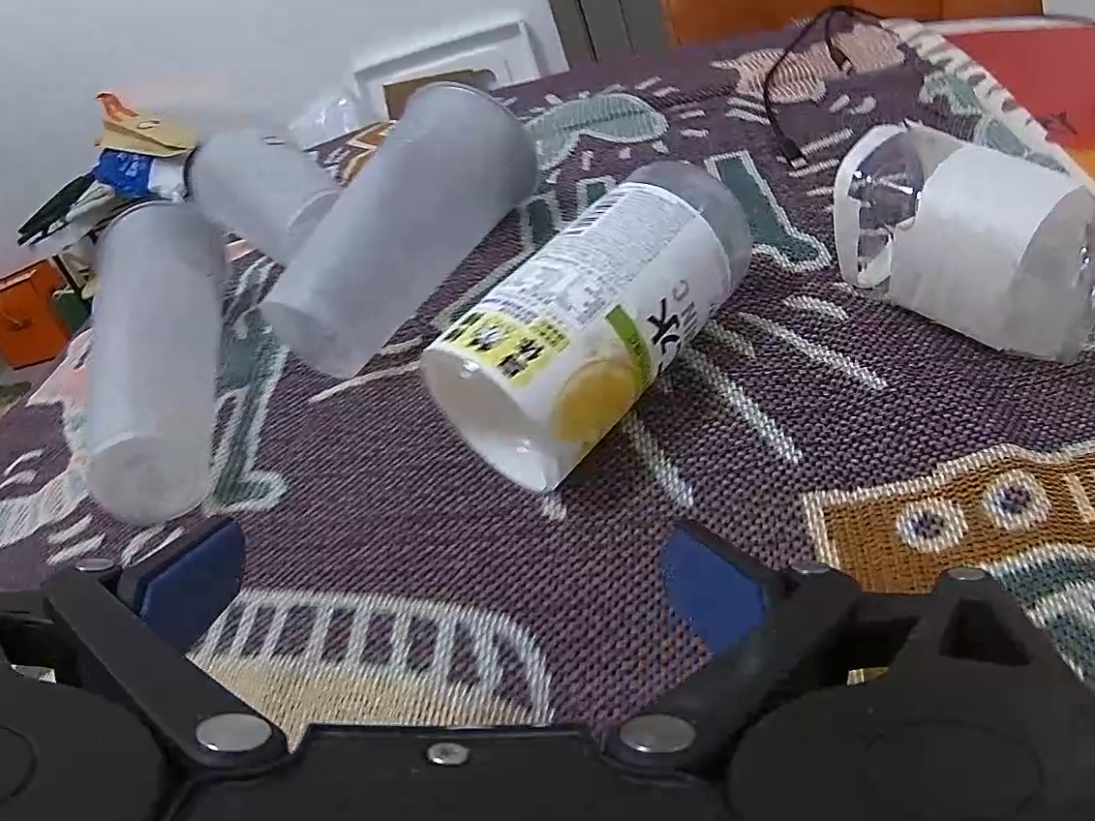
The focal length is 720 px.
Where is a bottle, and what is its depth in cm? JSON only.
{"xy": [553, 356], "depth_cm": 21.0}
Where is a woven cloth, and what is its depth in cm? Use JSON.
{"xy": [822, 422], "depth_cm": 21.5}
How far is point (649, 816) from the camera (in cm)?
4.6
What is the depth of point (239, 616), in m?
0.241
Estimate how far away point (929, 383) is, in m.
0.202
